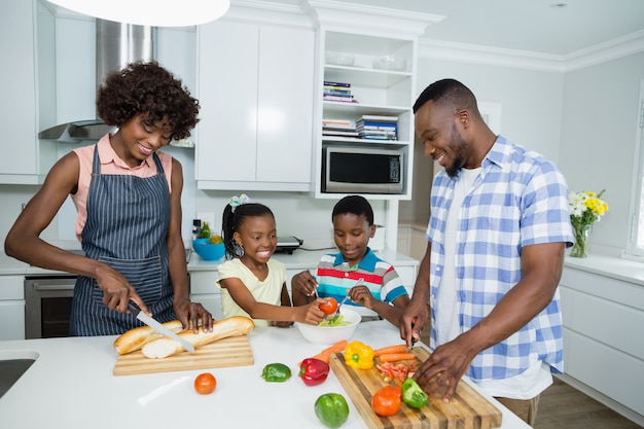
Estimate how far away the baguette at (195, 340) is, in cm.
124.3
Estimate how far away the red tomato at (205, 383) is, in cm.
99.4
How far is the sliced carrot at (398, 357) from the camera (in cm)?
114.7
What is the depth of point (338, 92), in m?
2.996
